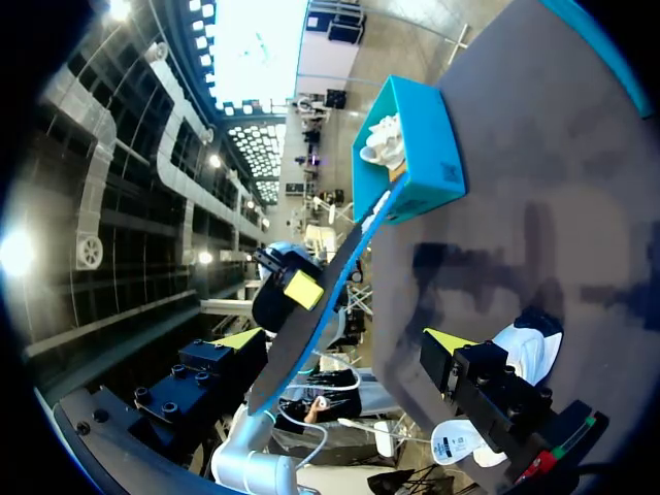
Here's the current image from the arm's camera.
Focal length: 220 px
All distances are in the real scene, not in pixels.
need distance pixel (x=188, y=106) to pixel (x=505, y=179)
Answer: 672.7 cm
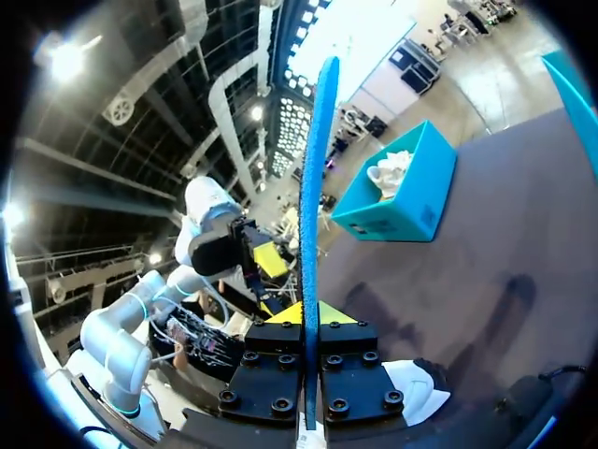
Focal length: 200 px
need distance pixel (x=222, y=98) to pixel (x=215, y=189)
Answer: 573.8 cm
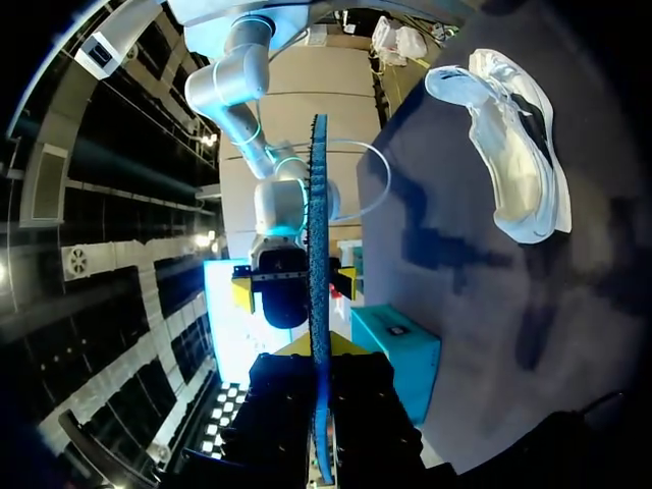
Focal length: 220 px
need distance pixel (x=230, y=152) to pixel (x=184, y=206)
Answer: 423.1 cm
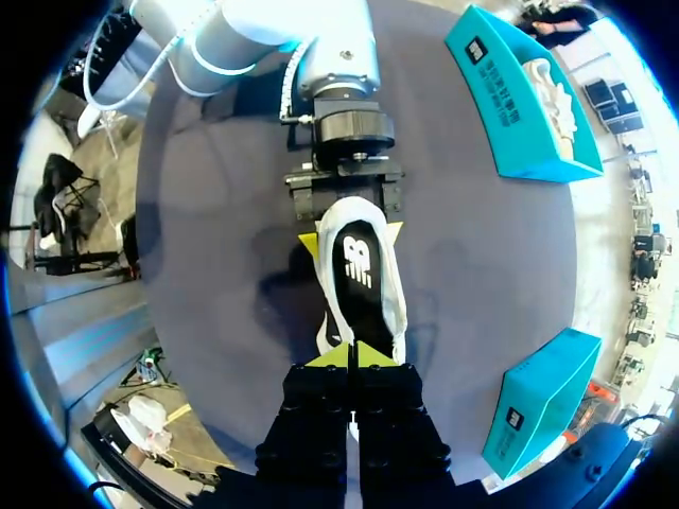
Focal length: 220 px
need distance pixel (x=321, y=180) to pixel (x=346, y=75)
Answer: 14.4 cm
